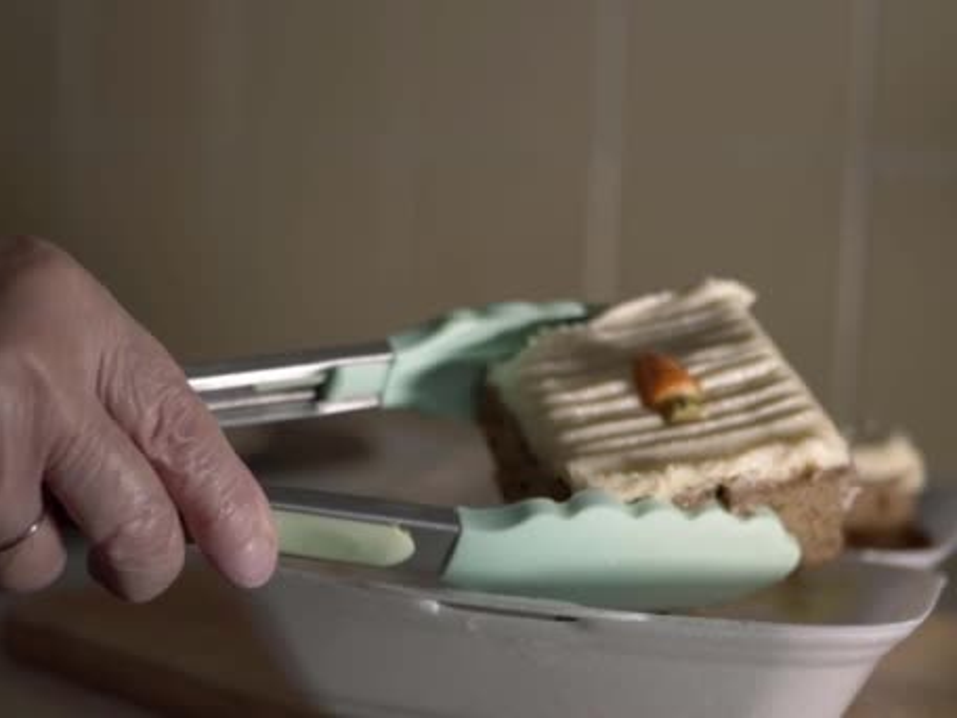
The depth at the cream frosting on cake at pixel (641, 439) is 59.4 centimetres.
As the crow flies, the cream frosting on cake at pixel (641, 439) to the scalloped silicone edge at pixel (620, 553) is 4.9 centimetres.
Looking through the camera, the scalloped silicone edge at pixel (620, 553) is about 55.2 centimetres away.
The real-world distance between the surface at (683, 427) and the surface at (166, 473) is approximately 14.2 centimetres.
A straight line from the surface at (101, 328) to the surface at (599, 569) would be 12.9 centimetres long.
In camera coordinates, the surface at (683, 427) has a depth of 60.0 centimetres.
